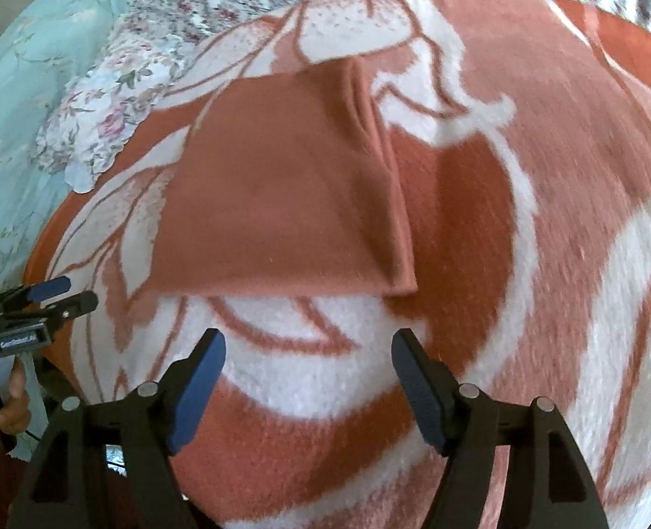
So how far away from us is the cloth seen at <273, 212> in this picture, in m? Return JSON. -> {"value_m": 0.221}
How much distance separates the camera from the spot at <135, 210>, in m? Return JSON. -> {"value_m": 0.351}
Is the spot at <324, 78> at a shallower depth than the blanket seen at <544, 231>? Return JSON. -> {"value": false}
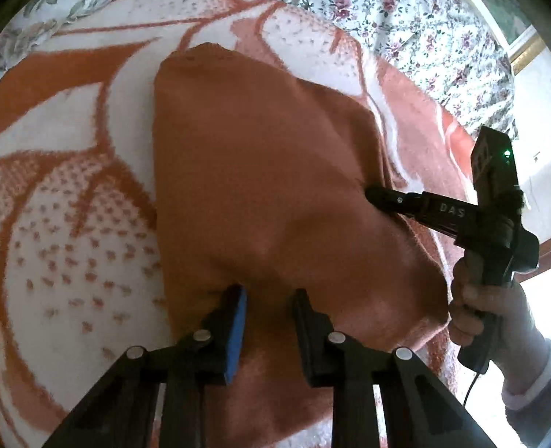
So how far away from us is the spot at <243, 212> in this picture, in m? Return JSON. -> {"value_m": 0.128}
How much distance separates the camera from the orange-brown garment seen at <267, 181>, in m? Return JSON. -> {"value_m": 0.141}
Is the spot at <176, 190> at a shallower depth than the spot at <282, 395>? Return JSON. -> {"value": false}
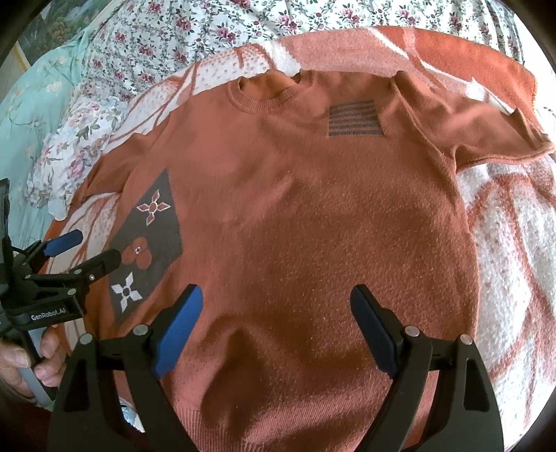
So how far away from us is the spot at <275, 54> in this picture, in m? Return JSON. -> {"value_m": 0.353}
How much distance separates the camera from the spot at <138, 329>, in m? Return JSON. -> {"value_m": 0.067}
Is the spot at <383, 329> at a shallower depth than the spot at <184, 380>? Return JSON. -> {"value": true}
